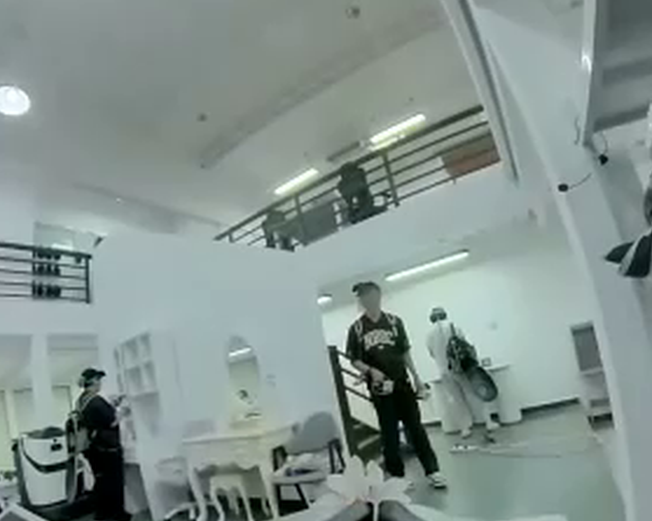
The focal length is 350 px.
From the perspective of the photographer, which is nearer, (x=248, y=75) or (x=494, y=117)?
(x=494, y=117)

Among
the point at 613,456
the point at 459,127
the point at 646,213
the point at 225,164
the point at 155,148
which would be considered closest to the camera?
the point at 646,213

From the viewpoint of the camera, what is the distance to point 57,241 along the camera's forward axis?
18.561 feet

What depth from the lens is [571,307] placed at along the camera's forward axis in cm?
383.4

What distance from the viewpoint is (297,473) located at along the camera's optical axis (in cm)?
200.4

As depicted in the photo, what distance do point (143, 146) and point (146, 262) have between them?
3.35m

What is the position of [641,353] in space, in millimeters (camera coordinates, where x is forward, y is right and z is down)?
(730, 876, 224)

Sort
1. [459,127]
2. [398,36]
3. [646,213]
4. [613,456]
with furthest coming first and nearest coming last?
[398,36] > [459,127] > [613,456] > [646,213]

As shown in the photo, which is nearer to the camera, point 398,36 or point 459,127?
point 459,127

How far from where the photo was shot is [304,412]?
8.488 ft

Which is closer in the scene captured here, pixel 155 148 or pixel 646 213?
pixel 646 213

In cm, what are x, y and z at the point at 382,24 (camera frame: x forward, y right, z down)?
(511.4, 75.0, -366.8)

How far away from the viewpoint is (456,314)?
4.64 metres

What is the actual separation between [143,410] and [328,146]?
615.9 cm

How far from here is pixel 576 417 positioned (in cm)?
318.1

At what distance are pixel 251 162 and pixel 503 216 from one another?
5.57m

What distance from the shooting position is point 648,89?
0.67 meters

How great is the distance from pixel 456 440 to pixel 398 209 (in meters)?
2.90

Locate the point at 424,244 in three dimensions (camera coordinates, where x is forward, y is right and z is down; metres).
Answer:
(4.154, 1.162, -0.218)

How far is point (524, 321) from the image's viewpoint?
162.56 inches

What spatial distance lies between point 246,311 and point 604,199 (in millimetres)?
2771

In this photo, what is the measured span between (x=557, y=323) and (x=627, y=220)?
3825 millimetres

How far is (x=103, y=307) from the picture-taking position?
4.58 metres
